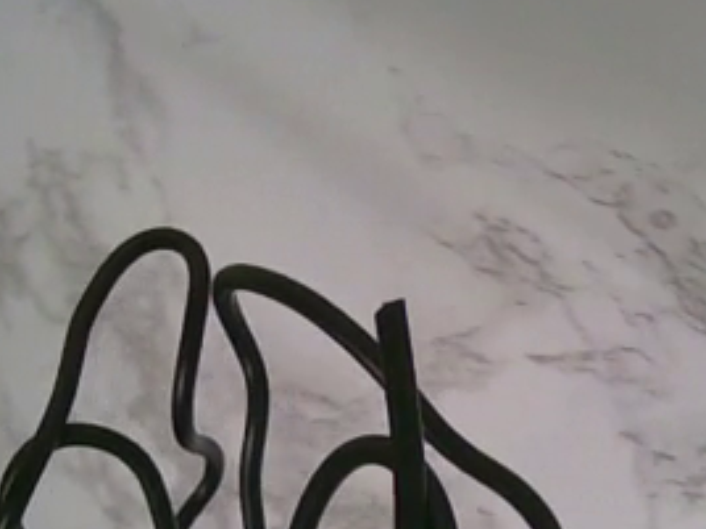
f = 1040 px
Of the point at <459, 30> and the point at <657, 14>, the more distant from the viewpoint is the point at <459, 30>.
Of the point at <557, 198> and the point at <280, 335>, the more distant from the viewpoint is the point at <280, 335>.
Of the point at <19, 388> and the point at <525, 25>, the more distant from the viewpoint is the point at <19, 388>.
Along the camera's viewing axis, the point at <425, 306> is 9.8 inches out.
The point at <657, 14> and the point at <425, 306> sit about 3.2 inches from each other.
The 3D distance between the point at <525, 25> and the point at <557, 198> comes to 1.6 inches.
